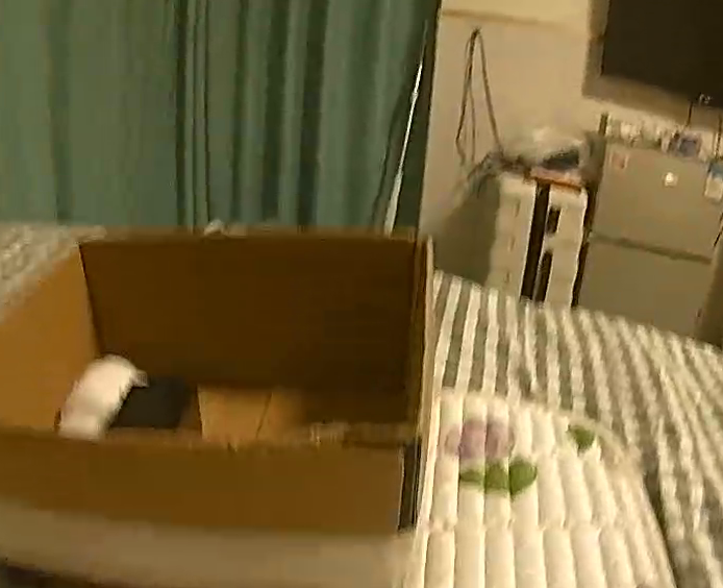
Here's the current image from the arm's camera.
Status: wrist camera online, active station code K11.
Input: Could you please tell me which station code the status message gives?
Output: The active station code is K11.
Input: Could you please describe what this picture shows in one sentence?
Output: A slightly blurry indoor view shows an open cardboard box holding a white item and a dark item, set on a striped cover beside a quilted floral pad, with green curtains, a small fridge and a white drawer unit behind.
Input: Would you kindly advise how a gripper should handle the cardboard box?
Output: Please grip it gently by a side wall and keep it level, so that the cardboard doesn't bend and the contents don't spill.
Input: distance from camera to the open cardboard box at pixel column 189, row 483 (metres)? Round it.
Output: 0.2 meters
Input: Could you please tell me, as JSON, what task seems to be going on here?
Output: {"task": "possibly placing items into a cardboard box or taking them out", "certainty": "low"}
